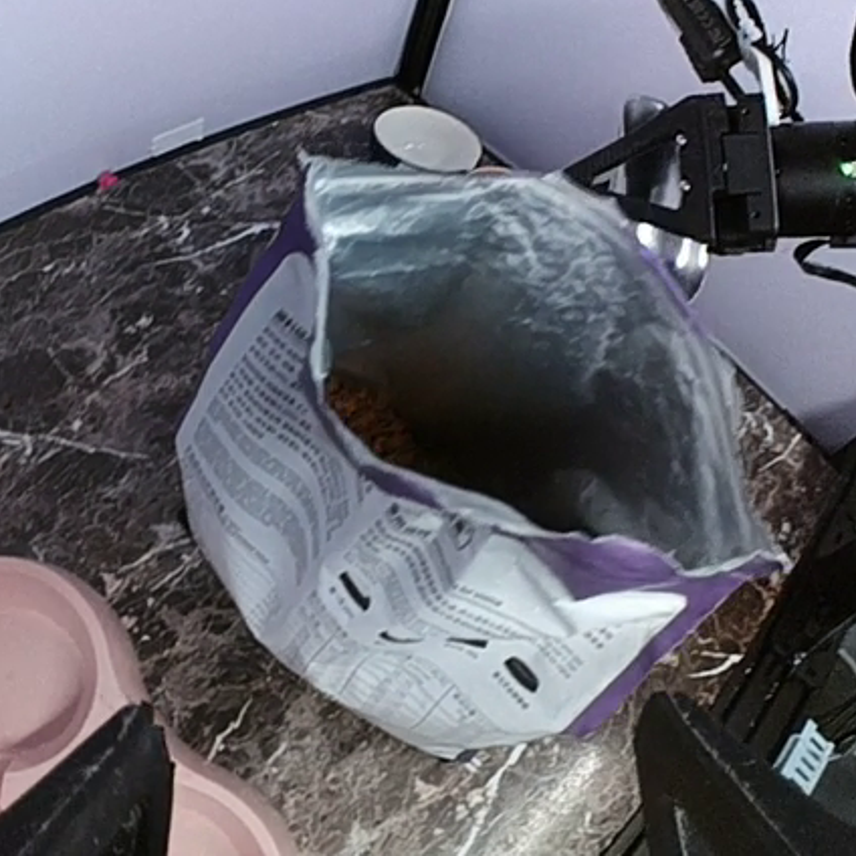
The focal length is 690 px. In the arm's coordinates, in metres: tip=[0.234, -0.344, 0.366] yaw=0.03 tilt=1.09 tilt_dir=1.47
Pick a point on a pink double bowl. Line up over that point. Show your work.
Pink double bowl: pixel (15, 659)
Going straight down, the gripper lands at: (266, 803)
Error right in the picture ≈ -0.166 m
Error up in the picture ≈ 0.069 m
Picture right, in the arm's axes = (cos(yaw), sin(yaw)) = (cos(0.03), sin(0.03)) = (1.000, 0.030)
Picture up, in the arm's axes = (-sin(yaw), cos(yaw)) = (-0.030, 1.000)
Move = error right × picture right + error up × picture up = -0.166 × (1.000, 0.030) + 0.069 × (-0.030, 1.000) = (-0.168, 0.064) m
Goal = tip + move = (0.234, -0.344) + (-0.168, 0.064) = (0.066, -0.280) m
Distance to move = √((-0.168)² + 0.064²) = 0.180 m
Lined up already (within 0.02 m)? 0.180 ≥ 0.02, so no
